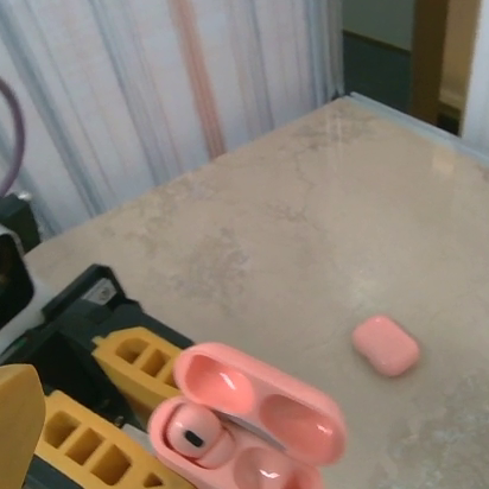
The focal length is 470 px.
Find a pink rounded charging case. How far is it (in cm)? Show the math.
Position in the image: (245, 389)
Edges: (167, 401), (317, 467)
Apparent size = √((317 − 167)² + (467 − 401)²) = 164 px
Actual size ≈ 5.4 cm
Depth = focal length × actual size ÷ apparent size = 470 × 5.4 ÷ 164 = 15.5 cm
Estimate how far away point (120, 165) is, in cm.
73.1
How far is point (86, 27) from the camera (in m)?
0.61
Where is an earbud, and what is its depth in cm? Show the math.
Position in the image: (197, 436)
Edges: (171, 418), (231, 454)
Apparent size = √((231 − 171)² + (454 − 418)²) = 70 px
Actual size ≈ 2.2 cm
Depth = focal length × actual size ÷ apparent size = 470 × 2.2 ÷ 70 = 14.8 cm
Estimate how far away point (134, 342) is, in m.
0.19
